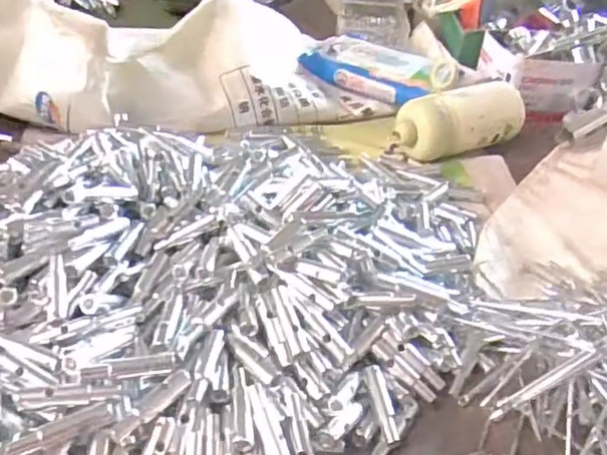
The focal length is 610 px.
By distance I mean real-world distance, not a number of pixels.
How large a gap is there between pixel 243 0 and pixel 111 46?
0.181m

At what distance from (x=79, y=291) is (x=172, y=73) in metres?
0.305

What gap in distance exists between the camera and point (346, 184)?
468 millimetres

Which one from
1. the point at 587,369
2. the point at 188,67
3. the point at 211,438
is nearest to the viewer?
the point at 211,438

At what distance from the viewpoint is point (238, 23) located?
685mm

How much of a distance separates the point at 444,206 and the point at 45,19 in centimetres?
41.4

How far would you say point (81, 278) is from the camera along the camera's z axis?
1.350 feet

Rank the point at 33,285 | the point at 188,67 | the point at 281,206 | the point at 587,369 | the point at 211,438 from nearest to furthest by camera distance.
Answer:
1. the point at 211,438
2. the point at 587,369
3. the point at 33,285
4. the point at 281,206
5. the point at 188,67

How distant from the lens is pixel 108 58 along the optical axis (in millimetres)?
592

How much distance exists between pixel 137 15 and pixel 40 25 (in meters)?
0.385

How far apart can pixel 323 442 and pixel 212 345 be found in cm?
8.8

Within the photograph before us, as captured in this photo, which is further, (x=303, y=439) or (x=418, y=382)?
(x=418, y=382)

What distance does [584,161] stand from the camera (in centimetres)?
66.5

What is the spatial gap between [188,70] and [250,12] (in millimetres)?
119

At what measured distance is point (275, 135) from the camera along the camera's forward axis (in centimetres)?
63.6

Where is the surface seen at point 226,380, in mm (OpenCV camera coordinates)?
(-46, 90, 359)

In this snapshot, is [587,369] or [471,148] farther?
[471,148]

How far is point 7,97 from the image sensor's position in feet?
2.031

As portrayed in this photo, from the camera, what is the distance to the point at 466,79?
30.38 inches

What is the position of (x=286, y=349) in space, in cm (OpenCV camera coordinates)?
(-1.0, 7.4, 37.0)

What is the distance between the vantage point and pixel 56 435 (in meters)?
0.311

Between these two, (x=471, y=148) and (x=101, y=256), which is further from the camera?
(x=471, y=148)

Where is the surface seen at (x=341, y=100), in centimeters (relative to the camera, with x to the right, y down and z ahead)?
(4.5, -15.0, 71.7)
